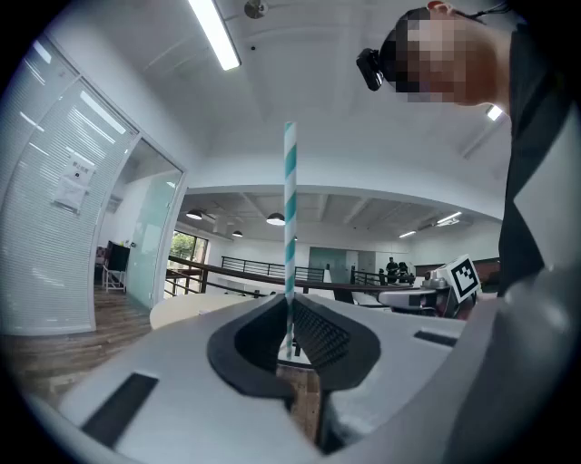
Operator: Next, the distance between the surface at (338,273) and the surface at (311,131). (Unit: m) Number only.
Robot: 6.41
Operator: How far is the surface at (197,174) away from the surface at (250,230) (m)? Number only.
Robot: 5.32
Operator: the surface at (413,207) or the surface at (338,273) nearer to camera
Robot: surface at (413,207)
Operator: Does the surface at (311,285) or the surface at (311,131) sit farther from the camera?
Robot: surface at (311,131)
Operator: How far does the surface at (413,207) sit from the surface at (206,183) (m)? Number only.
Robot: 6.28
Operator: How far is the surface at (197,174) from me, looking through this camera (m)? Number only.
Robot: 1.90
Operator: How far into the scene is the surface at (250,230), counting from the camera (m)? Number only.
Robot: 7.09
